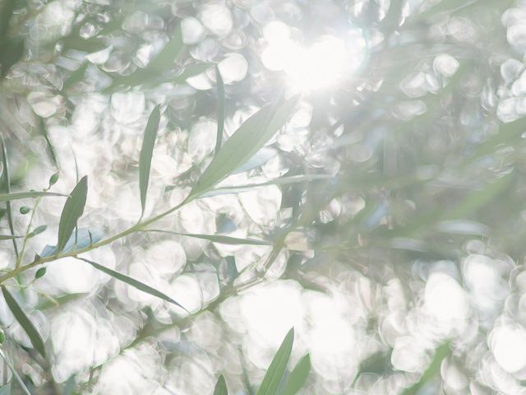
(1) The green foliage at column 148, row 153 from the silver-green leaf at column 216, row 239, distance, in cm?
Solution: I get 4.9 cm.
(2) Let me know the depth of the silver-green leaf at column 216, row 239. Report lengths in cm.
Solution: I'd say 54.3 cm.
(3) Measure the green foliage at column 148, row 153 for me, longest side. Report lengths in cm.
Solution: around 4.7 cm
